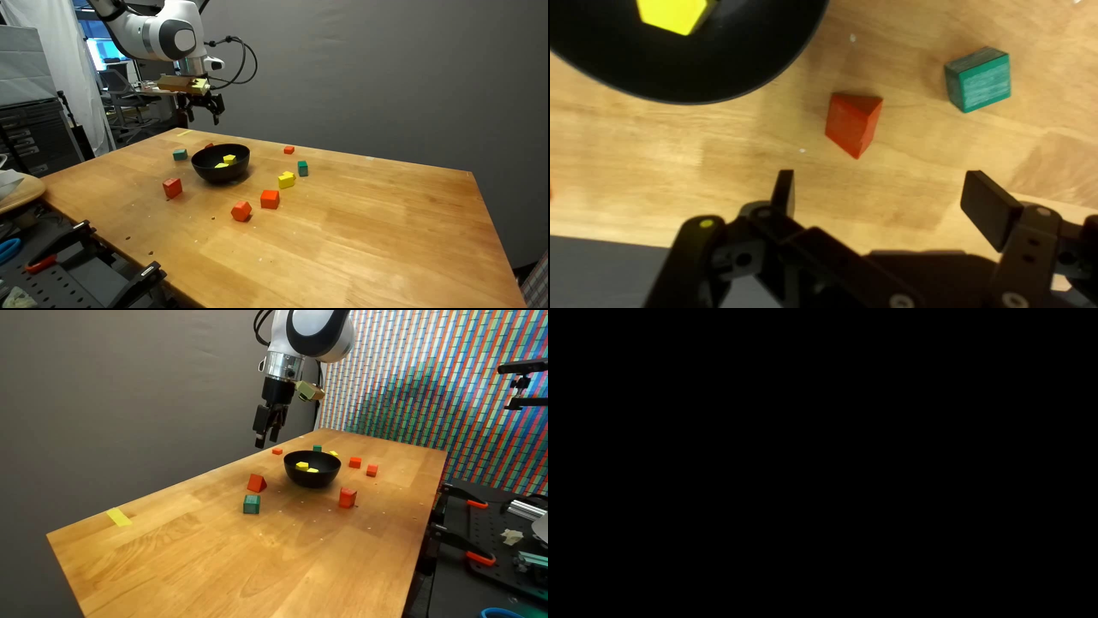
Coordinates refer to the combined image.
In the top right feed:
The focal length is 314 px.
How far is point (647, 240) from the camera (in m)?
0.327
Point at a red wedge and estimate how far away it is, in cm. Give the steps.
Location: (846, 121)
Endpoints: (845, 150), (857, 95)
Span in the image = sqrt((857 - 845)^2 + (150 - 95)^2) = 56 px
True span ≈ 4.8 cm
Depth = focal length * true span / span in the image = 314 * 4.8 / 56 = 26.9 cm
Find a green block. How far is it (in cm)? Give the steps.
Location: (983, 81)
Endpoints: (970, 54), (990, 104)
Span in the image = sqrt((990 - 970)^2 + (104 - 54)^2) = 54 px
True span ≈ 4.4 cm
Depth = focal length * true span / span in the image = 314 * 4.4 / 54 = 25.6 cm
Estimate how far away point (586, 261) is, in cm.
33.3
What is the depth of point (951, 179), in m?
0.333
